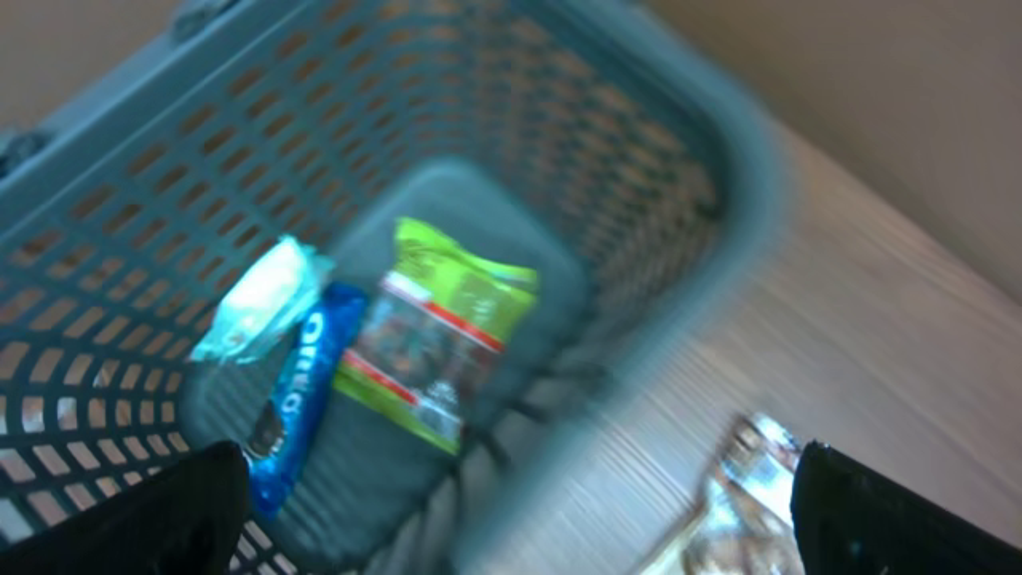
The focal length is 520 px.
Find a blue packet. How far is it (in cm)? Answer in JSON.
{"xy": [328, 328], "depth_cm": 44.3}
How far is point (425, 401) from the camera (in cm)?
44.3
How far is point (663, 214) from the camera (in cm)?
32.9
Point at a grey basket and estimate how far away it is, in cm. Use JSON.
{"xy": [519, 120], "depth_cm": 40.0}
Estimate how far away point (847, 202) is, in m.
0.560
